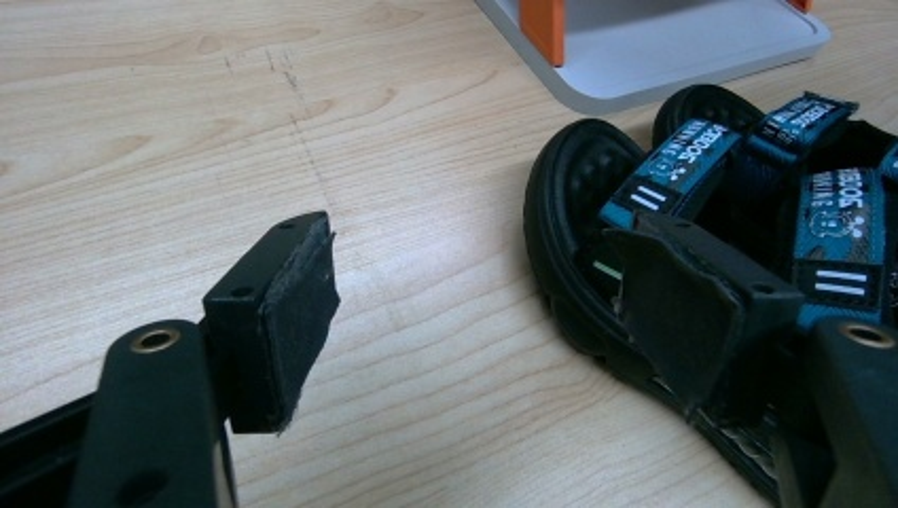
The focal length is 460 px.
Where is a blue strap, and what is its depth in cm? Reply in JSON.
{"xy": [668, 185], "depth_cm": 15.2}
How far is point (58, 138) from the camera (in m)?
0.191
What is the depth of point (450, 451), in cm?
15.4
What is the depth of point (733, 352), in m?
0.072
